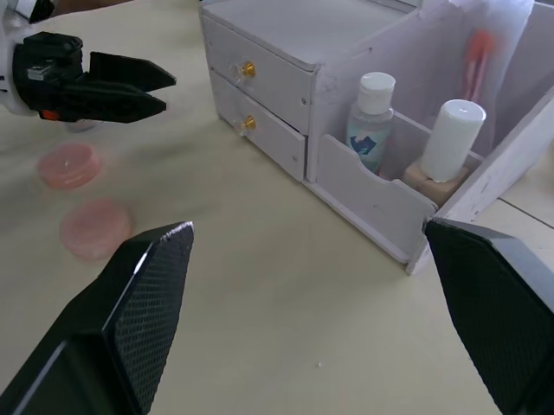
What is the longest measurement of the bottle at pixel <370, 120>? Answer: 58 mm
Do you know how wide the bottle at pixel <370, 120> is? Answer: 31 mm
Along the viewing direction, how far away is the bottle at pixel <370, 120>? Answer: 228 mm
